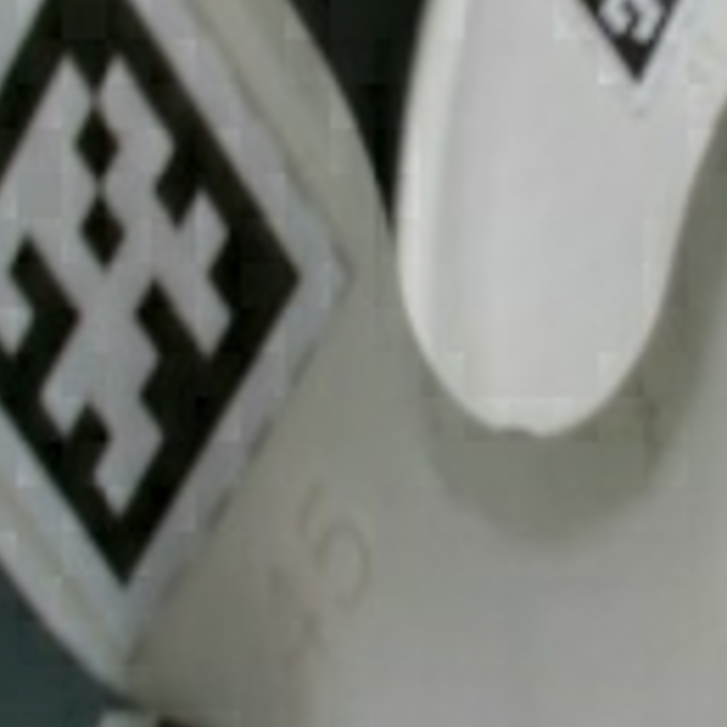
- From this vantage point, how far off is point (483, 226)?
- 7.6 inches.
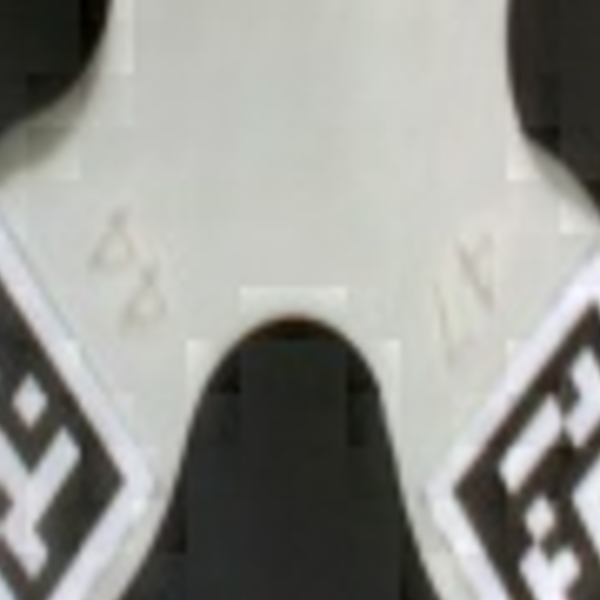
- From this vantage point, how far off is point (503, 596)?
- 4.8 inches.
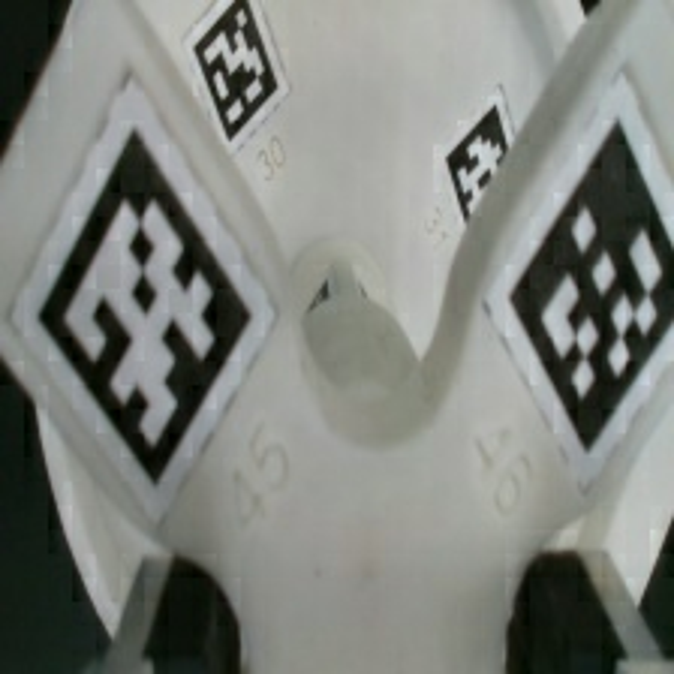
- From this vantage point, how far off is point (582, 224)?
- 1.9 inches.
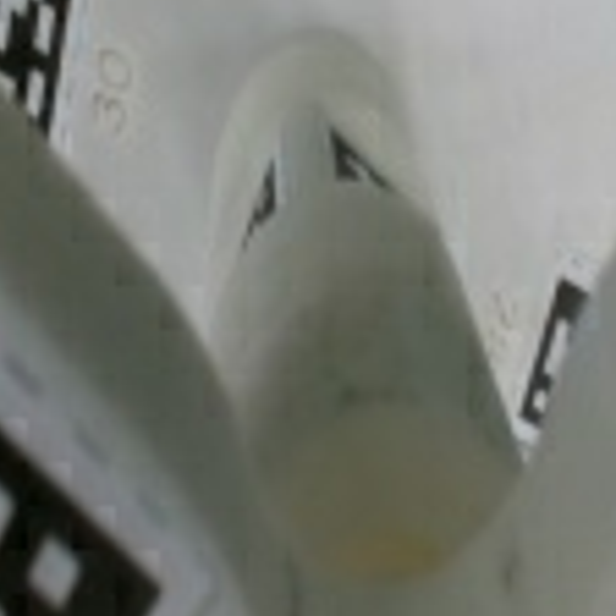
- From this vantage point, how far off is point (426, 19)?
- 7.0 inches.
